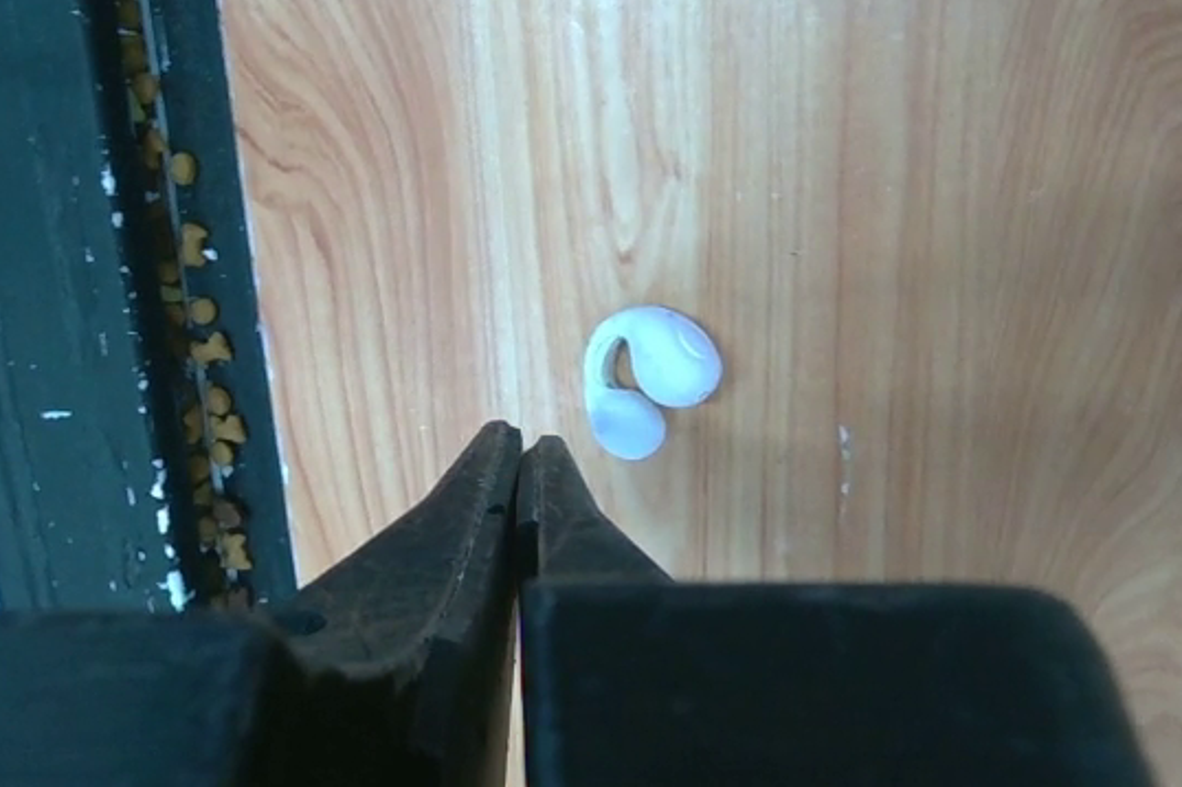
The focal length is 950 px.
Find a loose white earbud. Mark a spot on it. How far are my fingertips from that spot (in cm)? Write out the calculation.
Where the fingertips would meet: pixel (521, 447), depth ≈ 14.9 cm
Loose white earbud: pixel (649, 379), depth ≈ 17.2 cm
Ahead = object depth − fingertip depth = 17.2 − 14.9 = 2.3 cm
Right of the fingertips ≈ 2.2 cm
Down from the fingertips ≈ -1.0 cm
Distance = √(ahead² + right² + down²) = √(2.3² + 2.2² + (-1.0)²) = 3.3 cm
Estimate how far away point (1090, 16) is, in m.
0.139
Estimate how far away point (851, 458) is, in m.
0.165
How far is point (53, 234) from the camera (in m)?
0.213
